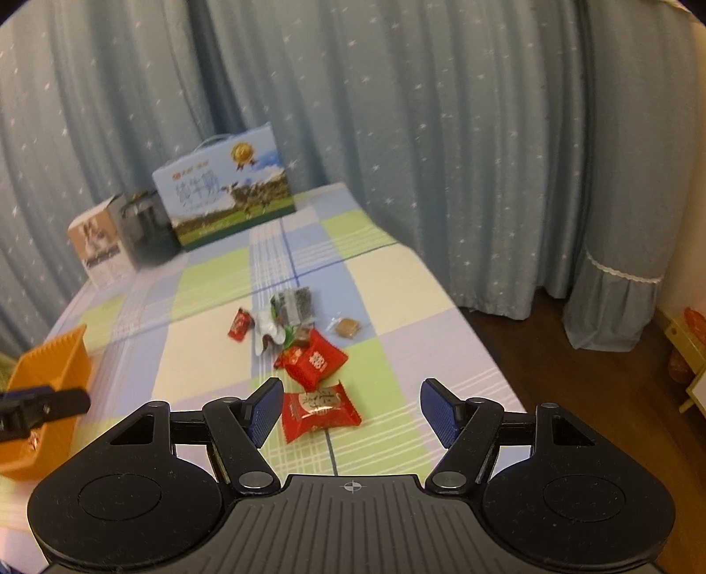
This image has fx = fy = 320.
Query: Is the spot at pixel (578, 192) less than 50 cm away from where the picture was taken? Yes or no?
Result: No.
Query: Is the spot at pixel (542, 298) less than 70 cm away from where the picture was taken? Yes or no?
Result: No.
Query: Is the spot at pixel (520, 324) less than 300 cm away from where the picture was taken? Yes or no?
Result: Yes.
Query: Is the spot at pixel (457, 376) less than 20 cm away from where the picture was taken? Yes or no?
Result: No.
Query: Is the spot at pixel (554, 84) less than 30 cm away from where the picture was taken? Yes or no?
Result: No.
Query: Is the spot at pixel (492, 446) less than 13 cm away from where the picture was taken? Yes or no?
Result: Yes.
